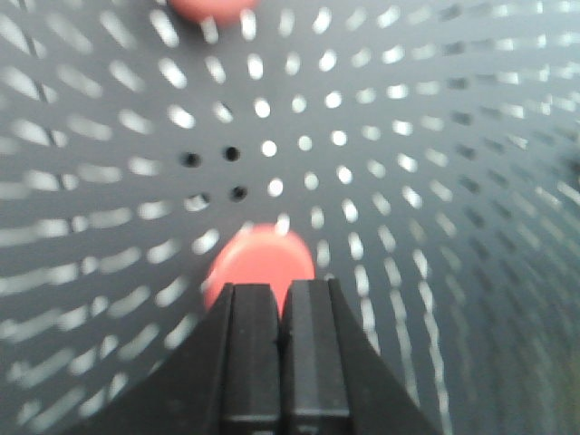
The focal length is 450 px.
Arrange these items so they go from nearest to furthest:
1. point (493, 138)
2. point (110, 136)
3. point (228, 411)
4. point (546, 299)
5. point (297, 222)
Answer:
point (228, 411), point (110, 136), point (297, 222), point (493, 138), point (546, 299)

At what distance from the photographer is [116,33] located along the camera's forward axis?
18.0 cm

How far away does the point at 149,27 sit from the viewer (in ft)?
0.60

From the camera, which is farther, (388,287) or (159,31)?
(388,287)

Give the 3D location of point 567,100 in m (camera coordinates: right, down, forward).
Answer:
(0.163, -0.055, 0.254)

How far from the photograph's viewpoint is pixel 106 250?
0.608ft

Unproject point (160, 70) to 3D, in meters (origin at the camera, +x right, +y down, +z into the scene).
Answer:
(-0.049, -0.052, 0.183)

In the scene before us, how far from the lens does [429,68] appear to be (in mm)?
217

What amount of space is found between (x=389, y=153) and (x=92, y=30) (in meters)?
0.14

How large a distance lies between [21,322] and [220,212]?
89mm

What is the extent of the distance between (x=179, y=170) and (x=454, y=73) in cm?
14.5

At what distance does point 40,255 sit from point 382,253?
0.502 feet

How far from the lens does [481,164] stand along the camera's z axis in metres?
0.24

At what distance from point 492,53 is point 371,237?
0.12 m

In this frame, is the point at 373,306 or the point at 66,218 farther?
the point at 373,306

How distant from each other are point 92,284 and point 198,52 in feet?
0.34

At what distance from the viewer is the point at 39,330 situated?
6.94 inches

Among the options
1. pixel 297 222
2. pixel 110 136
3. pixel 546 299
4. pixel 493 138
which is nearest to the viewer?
pixel 110 136

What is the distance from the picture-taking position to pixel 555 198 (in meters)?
0.26

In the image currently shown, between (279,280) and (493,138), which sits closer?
(279,280)

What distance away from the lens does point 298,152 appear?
202mm

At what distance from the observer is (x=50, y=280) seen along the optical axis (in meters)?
0.18

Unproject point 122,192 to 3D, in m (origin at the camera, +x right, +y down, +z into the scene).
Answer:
(-0.064, -0.002, 0.183)
